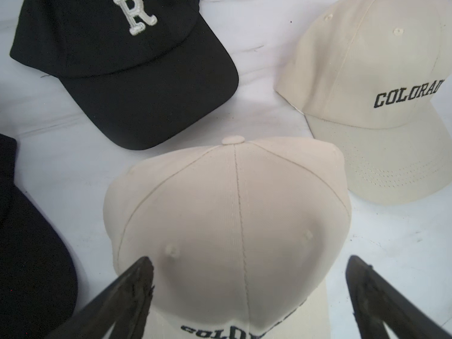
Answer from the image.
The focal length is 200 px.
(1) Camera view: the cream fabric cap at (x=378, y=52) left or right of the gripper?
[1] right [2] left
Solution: [1] right
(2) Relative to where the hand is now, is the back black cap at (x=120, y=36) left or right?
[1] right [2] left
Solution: [2] left
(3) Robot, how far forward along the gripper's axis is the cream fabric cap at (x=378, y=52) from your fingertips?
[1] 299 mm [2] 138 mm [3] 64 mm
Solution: [2] 138 mm
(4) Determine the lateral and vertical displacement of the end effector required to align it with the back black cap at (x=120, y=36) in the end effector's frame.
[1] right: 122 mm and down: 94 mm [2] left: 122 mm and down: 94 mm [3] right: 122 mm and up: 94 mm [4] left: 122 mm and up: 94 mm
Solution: [4] left: 122 mm and up: 94 mm
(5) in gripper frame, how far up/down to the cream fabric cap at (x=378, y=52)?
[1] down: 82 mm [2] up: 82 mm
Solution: [2] up: 82 mm
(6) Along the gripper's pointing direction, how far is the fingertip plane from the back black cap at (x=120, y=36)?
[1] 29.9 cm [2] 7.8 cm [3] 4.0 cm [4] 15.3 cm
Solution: [4] 15.3 cm
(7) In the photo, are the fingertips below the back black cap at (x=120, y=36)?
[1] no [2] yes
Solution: [2] yes
